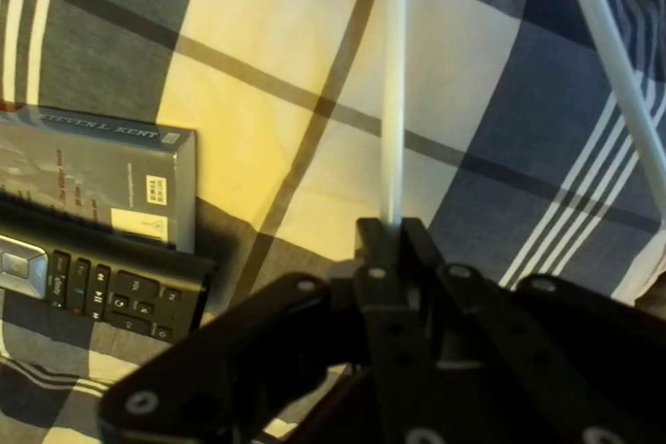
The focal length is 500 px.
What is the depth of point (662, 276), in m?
0.459
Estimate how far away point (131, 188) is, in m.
0.245
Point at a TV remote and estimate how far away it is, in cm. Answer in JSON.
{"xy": [29, 249], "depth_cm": 23.9}
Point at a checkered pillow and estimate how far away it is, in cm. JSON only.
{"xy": [270, 143], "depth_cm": 25.6}
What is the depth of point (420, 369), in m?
0.085
